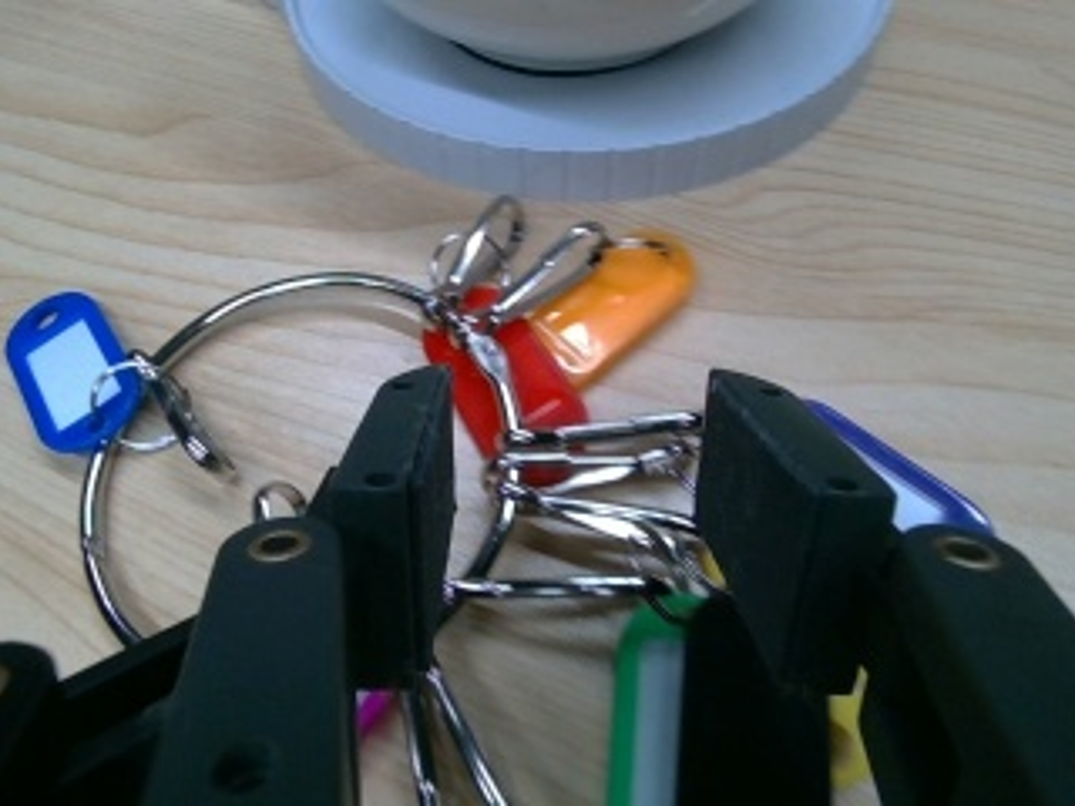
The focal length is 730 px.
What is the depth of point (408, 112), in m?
0.17
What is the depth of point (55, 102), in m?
0.21
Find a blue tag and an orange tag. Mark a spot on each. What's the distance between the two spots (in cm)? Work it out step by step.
Blue tag: pixel (62, 344), depth ≈ 15.3 cm
Orange tag: pixel (592, 324), depth ≈ 15.0 cm
Offset in the image plane ≈ 11.1 cm
Depth offset = 15.3 − 15.0 = 0.3 cm
Straight-line distance = √(offset in the image plane² + depth offset²) = √(11.1² + 0.3²) = 11.1 cm
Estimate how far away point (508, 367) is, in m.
0.14
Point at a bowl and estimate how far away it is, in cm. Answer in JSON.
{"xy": [539, 35], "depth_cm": 14.9}
